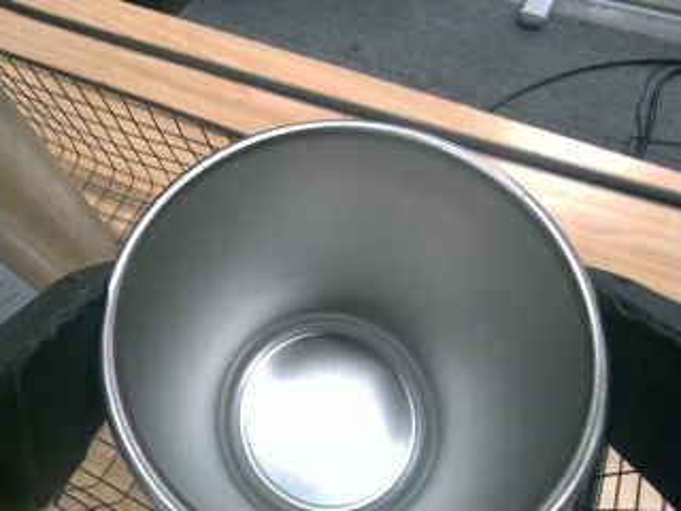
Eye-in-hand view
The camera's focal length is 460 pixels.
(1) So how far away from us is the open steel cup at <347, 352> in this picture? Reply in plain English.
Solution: Its depth is about 12.3 cm.
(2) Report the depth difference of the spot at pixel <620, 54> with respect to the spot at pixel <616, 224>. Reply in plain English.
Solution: By about 102.0 cm.
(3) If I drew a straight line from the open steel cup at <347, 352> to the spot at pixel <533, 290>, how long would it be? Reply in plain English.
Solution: Around 5.2 cm.
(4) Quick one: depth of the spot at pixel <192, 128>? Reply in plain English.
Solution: 27.6 cm, roughly.
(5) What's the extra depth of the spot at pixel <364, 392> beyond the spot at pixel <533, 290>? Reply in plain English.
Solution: 2.8 cm.
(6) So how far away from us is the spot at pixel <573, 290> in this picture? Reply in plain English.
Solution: The camera is 8.3 cm from the spot at pixel <573, 290>.
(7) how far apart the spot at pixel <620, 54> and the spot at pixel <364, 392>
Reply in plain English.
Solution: 147.3 cm
